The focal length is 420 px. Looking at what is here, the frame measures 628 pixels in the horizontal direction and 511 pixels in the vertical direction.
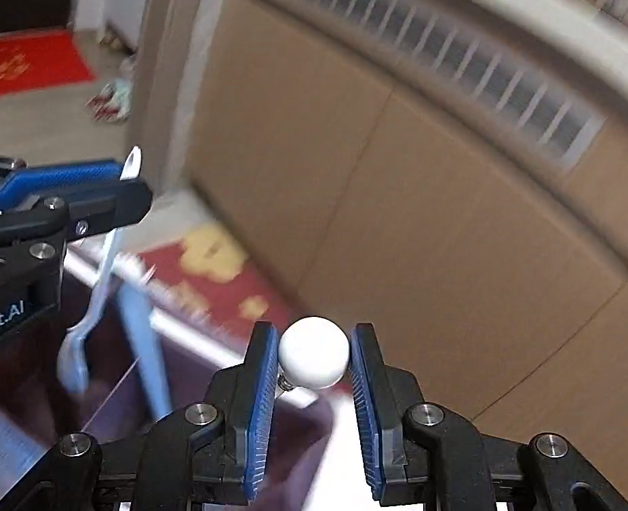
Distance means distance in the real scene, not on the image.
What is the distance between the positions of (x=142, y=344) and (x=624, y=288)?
0.547 meters

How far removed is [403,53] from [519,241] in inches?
12.75

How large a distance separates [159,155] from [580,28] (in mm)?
991

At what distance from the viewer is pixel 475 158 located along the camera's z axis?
1.782 feet

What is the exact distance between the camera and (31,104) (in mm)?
1238

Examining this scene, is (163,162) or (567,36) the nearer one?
(567,36)

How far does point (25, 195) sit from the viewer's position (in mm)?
121

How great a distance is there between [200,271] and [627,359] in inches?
36.41

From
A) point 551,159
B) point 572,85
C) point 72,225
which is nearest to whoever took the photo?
point 72,225

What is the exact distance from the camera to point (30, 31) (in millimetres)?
1598

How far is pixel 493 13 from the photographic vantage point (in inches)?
17.48

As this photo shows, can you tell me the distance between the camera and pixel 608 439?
0.486m

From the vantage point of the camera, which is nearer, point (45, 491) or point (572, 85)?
point (45, 491)

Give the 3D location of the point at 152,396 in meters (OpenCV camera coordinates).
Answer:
(-0.078, 0.070, 0.185)

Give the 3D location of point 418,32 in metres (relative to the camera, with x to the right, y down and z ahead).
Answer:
(0.155, -0.323, 0.537)

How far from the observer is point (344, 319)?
0.842 meters

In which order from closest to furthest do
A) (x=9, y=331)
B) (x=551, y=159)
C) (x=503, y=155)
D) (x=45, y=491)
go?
(x=45, y=491)
(x=9, y=331)
(x=551, y=159)
(x=503, y=155)

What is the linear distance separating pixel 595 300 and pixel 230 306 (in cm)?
77.0

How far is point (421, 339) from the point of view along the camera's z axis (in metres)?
0.710

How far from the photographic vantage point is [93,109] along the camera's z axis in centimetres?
132.5

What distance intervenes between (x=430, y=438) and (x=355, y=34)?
67.0cm

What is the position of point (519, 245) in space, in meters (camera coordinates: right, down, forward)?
(0.286, -0.009, 0.533)

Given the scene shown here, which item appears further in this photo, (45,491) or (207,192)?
(207,192)
